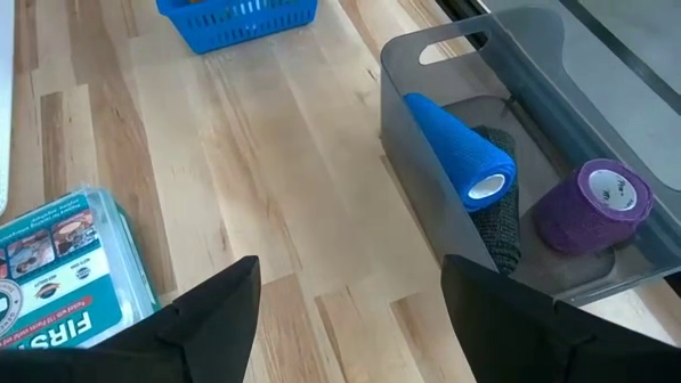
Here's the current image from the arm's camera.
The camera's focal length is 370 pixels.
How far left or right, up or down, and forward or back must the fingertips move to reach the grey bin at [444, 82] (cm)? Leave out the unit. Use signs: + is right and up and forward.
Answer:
8.9, 4.4, 22.9
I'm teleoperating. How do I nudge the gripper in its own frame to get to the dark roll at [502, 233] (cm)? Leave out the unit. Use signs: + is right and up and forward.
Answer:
10.3, -4.3, 12.0
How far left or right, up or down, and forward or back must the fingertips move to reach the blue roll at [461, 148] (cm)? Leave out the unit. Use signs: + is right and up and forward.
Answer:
7.2, 1.0, 12.7
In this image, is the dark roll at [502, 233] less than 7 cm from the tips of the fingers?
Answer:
no
